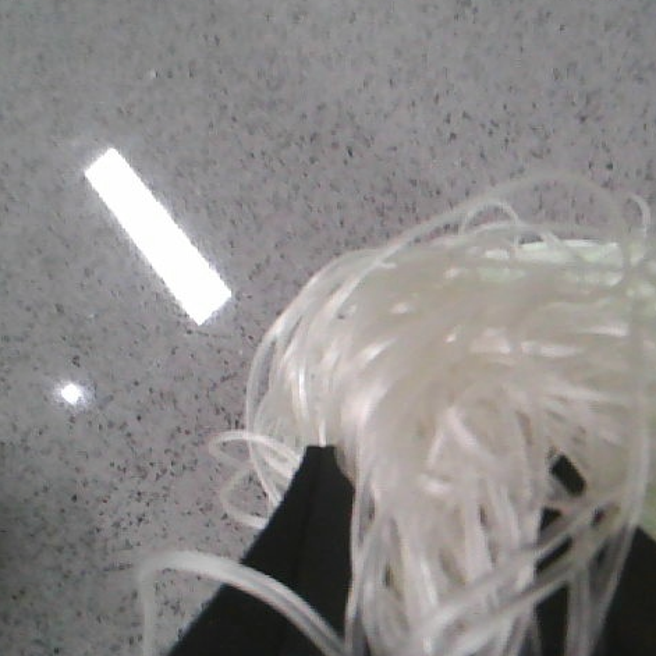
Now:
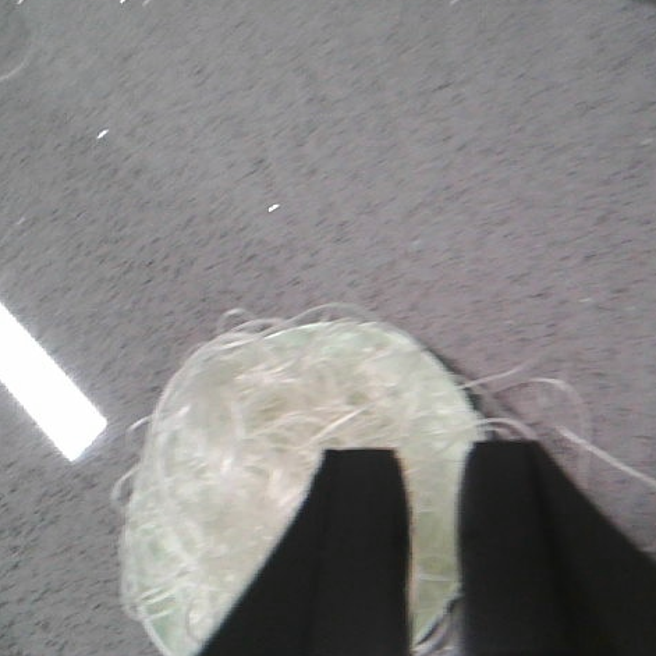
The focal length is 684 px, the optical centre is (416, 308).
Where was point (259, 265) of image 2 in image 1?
[464, 146]
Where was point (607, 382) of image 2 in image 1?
out of view
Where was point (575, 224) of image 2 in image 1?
out of view
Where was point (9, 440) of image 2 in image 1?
[136, 356]
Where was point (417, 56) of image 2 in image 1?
out of view
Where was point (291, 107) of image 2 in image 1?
out of view
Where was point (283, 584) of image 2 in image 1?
on the gripper
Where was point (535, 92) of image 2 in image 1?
out of view
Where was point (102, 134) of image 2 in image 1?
out of view
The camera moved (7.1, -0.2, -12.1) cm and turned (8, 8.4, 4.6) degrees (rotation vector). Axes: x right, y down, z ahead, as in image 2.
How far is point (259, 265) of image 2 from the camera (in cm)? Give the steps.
Match in image 1: (464, 146)
Lens distortion: small
With the camera's turn undone = (464, 146) rotated by (-8, -8.4, -4.6) degrees = (354, 245)
Parallax in x = 354 − 259 = 95 px
Pixels from centre = 354 − 416 = -62 px
Depth = (focal length × move right − pixels from centre × move ahead) / parallax = (684 × 7.1 − (-62) × (-12.1)) / 95 = (4856.4 − 750.2) / 95 = 4106.2 / 95 = 43.2 cm
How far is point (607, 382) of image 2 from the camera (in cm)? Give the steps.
Match in image 1: out of view, so can't triangulate
Depth ≈ 35.6 cm
